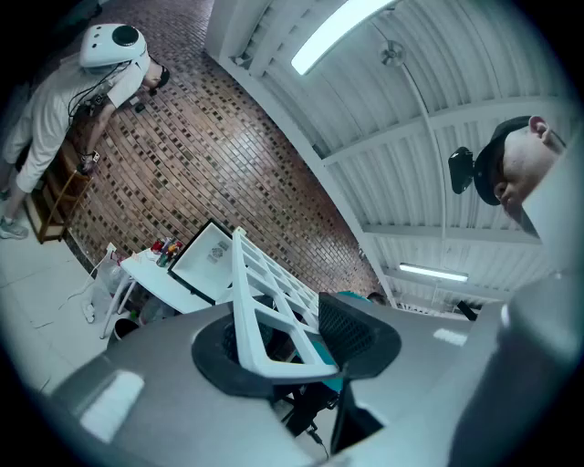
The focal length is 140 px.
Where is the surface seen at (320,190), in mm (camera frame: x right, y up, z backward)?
(374, 552, -1837)

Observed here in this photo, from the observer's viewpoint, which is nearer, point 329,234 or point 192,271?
point 192,271

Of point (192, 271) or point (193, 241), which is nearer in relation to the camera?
point (193, 241)

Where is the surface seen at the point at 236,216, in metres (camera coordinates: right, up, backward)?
(-0.541, 0.130, -1.256)

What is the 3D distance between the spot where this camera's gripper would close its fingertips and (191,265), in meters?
1.16

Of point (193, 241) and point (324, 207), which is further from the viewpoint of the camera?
point (324, 207)

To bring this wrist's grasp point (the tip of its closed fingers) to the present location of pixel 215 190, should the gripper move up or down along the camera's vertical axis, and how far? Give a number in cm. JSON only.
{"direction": "up", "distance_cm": 41.9}

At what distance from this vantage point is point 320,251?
188.9 centimetres

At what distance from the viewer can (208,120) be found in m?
1.01

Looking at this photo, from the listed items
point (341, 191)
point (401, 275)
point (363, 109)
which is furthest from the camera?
point (401, 275)

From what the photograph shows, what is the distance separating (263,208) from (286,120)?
3.930 ft

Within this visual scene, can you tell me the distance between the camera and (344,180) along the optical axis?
2.15 m

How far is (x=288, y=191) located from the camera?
5.118ft

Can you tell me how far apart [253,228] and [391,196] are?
6.605 ft

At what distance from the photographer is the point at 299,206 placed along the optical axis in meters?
1.65

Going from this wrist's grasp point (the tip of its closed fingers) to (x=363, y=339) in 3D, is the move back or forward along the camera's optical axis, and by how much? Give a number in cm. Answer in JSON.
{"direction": "back", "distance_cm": 4.6}

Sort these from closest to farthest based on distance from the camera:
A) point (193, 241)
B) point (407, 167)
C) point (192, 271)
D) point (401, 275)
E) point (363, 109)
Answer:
point (193, 241) < point (192, 271) < point (363, 109) < point (407, 167) < point (401, 275)

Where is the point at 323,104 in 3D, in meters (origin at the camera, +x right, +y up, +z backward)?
(0.364, 1.535, -1.313)

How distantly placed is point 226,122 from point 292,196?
108.1cm

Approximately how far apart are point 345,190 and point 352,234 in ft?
2.63

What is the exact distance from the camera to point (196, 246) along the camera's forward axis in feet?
2.83

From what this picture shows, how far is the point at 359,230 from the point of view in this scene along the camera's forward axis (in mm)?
2436

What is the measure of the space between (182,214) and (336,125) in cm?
197.6

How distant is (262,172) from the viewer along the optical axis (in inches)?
53.99

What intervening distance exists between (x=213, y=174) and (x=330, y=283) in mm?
2112

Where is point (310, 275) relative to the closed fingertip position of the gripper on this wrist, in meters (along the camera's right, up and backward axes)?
(0.224, -0.569, -1.698)

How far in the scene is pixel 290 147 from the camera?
5.065 ft
